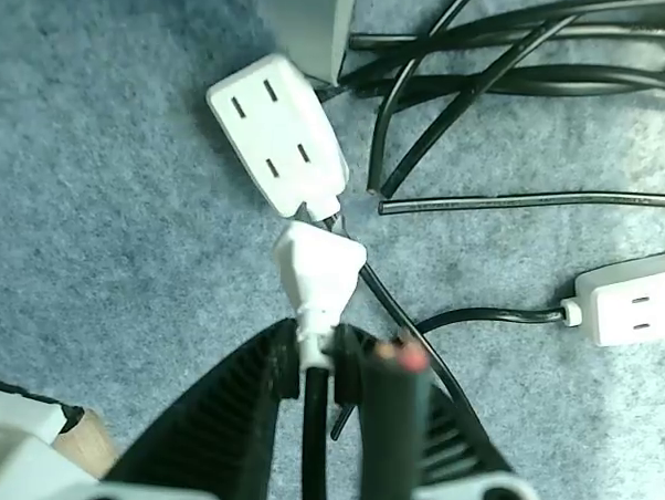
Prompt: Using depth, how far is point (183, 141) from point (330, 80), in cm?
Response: 5.8 cm

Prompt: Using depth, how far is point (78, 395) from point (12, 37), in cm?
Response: 13.7 cm

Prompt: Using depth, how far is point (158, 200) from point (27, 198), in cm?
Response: 4.5 cm

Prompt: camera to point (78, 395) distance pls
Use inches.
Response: 8.3 in

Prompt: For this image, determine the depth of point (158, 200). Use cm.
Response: 18.6 cm

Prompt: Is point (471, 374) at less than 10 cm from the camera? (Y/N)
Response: N

